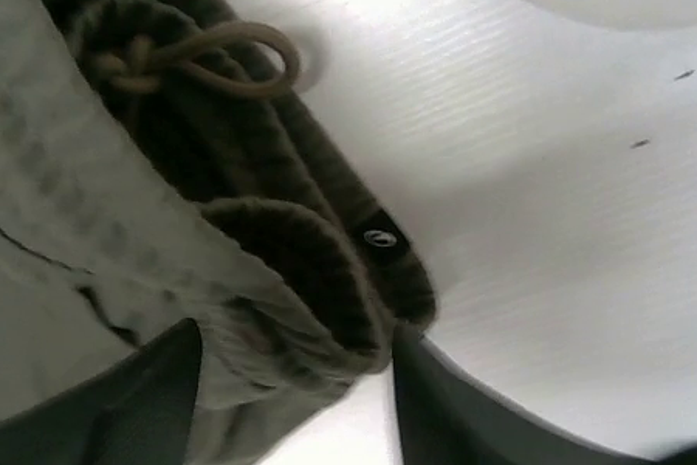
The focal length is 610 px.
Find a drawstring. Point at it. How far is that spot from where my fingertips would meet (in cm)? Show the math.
Where the fingertips would meet: at (293, 332), depth: about 14.9 cm
Drawstring: at (135, 70), depth: about 16.8 cm
Forward = object depth - fingertip depth = 16.8 - 14.9 = 1.9 cm
Right of the fingertips: about -4.5 cm
Down from the fingertips: about -7.1 cm
Distance = sqrt(forward^2 + right^2 + down^2) = sqrt(1.9^2 + (-4.5)^2 + (-7.1)^2) = 8.6 cm
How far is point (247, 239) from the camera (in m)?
0.16
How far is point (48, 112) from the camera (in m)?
0.12
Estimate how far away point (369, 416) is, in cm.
25.9
